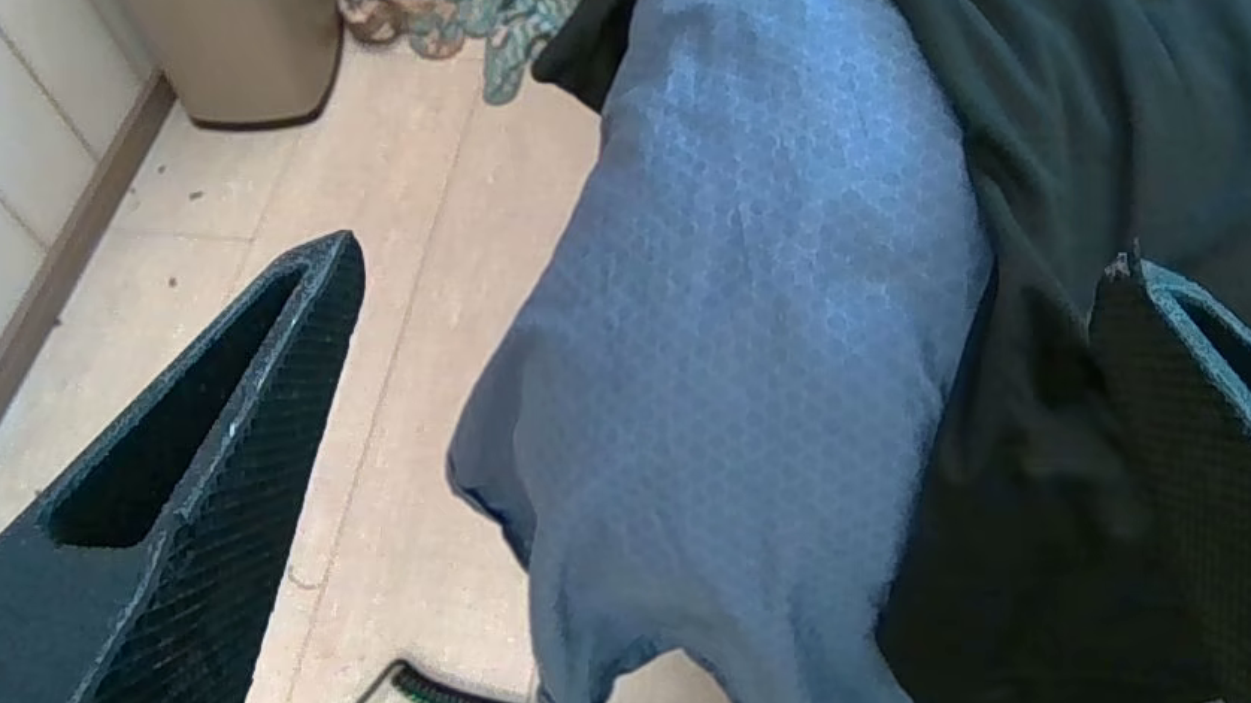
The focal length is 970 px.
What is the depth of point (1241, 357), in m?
0.096
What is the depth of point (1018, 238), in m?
0.295
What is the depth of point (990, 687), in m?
0.360
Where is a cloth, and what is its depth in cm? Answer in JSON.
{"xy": [700, 417], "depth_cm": 32.7}
